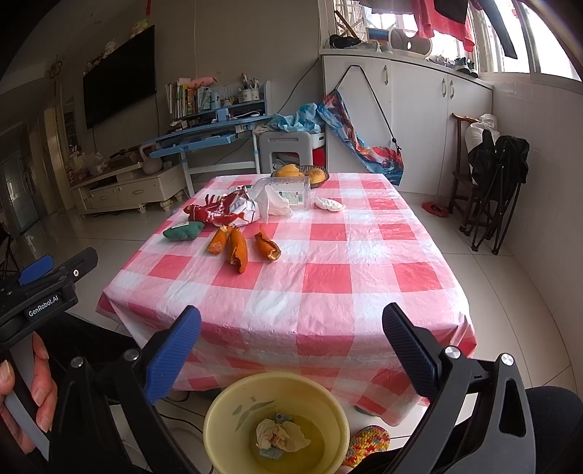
Range to the point at <332, 209>?
[A] 19.3 centimeters
[B] 39.1 centimeters
[C] 79.4 centimeters
[D] 160.9 centimeters
[B] 39.1 centimeters
The point at <384, 413> — depth?
[A] 29.0 centimeters
[B] 14.2 centimeters
[A] 29.0 centimeters
In this picture, how far from the camera is the point at <141, 398>?
[A] 9.4 centimeters
[B] 6.5 centimeters
[C] 4.5 centimeters
[C] 4.5 centimeters
Estimate the distance that separates the point at <332, 209> and the point at <305, 54>.
[A] 245.1 centimeters
[B] 136.5 centimeters
[B] 136.5 centimeters
